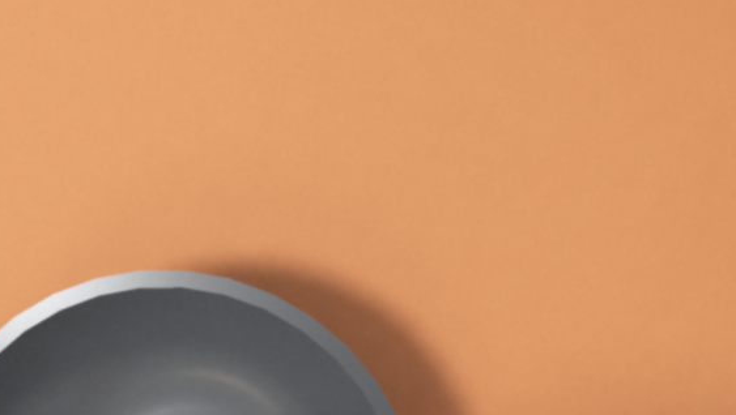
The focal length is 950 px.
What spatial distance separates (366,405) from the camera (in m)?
0.170

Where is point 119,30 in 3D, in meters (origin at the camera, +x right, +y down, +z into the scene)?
(-0.051, -0.036, 0.195)

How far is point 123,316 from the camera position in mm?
178

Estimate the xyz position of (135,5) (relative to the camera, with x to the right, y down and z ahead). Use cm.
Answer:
(-4.8, -4.1, 19.5)

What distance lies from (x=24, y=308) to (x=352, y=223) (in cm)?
7.0

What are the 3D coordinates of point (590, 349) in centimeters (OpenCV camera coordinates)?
(4.5, 2.8, 19.1)

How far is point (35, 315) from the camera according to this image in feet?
0.556

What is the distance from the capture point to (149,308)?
0.177m

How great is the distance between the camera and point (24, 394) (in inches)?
7.11

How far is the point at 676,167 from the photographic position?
0.192m

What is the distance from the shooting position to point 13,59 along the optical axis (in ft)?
0.642

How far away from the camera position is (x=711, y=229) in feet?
0.627

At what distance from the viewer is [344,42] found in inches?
7.63
